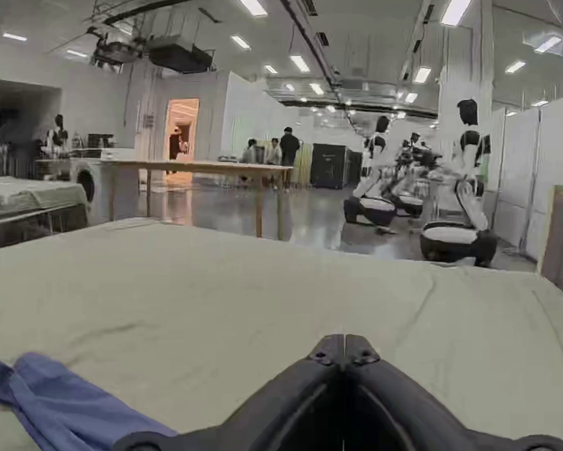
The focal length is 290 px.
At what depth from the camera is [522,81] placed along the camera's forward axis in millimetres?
5742

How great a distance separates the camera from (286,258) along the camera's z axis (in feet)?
3.424

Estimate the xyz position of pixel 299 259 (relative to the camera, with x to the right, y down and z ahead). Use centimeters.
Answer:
(6.3, 12.2, 103.5)

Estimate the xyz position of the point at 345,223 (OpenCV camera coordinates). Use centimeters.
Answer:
(92.3, -3.2, 411.6)

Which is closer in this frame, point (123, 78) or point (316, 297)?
point (316, 297)

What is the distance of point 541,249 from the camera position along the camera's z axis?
846mm

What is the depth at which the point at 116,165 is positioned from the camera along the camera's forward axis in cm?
241.9

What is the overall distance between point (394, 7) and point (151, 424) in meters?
8.034

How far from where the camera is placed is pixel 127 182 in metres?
2.829

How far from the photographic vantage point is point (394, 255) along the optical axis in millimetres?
2652

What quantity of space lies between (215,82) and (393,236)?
6.122m

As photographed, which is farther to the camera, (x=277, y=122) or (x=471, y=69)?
(x=277, y=122)

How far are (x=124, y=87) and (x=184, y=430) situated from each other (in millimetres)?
8928

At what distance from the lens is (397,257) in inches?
102.98

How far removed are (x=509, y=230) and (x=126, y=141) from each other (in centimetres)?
871.6

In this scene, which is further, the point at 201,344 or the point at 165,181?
the point at 165,181

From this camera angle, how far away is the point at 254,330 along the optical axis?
1.855 feet

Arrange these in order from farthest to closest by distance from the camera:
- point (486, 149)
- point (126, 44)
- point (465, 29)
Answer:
point (126, 44) → point (465, 29) → point (486, 149)

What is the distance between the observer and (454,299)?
2.281 ft

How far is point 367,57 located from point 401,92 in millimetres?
1563

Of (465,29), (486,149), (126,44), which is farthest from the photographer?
(126,44)

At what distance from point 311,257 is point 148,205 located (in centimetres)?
264.8

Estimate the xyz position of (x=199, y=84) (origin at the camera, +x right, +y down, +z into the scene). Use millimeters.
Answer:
(-2352, -3679, 7113)
